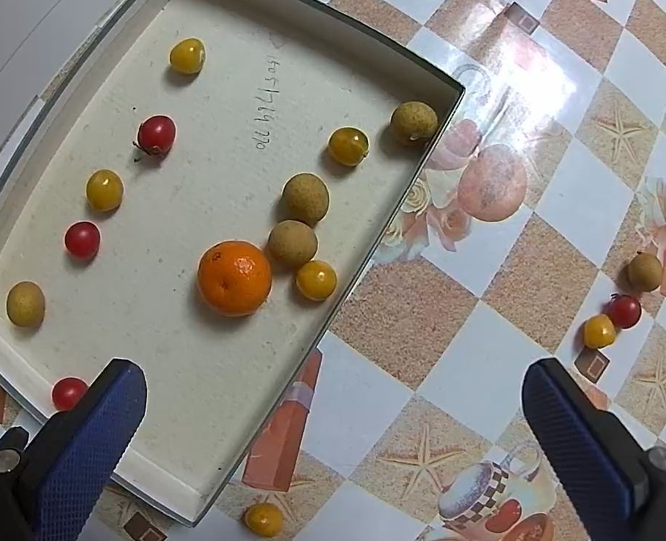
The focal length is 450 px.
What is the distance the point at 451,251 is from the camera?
259 millimetres

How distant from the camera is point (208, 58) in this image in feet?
0.83

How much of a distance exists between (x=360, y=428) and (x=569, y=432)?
18.1cm

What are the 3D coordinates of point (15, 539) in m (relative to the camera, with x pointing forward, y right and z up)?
(0.047, -0.048, -0.043)

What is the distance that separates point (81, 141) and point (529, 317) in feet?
0.99

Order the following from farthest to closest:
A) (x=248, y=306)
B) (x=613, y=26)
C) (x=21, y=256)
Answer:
1. (x=613, y=26)
2. (x=21, y=256)
3. (x=248, y=306)

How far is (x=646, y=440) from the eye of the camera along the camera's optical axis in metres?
0.25

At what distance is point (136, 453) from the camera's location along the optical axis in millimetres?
241

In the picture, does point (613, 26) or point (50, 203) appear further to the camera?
point (613, 26)

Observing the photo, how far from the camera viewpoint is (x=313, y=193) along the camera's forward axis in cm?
23.2

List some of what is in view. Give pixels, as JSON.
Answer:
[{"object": "shallow rectangular tray", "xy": [382, 215]}]

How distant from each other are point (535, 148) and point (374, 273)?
0.13 metres

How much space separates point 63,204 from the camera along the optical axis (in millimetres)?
246

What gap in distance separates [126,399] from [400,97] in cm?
23.1

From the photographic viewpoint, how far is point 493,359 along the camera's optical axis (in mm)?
255

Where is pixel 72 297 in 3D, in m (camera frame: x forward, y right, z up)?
(0.243, -0.159, -0.019)

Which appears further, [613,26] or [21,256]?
[613,26]

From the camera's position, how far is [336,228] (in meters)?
0.25
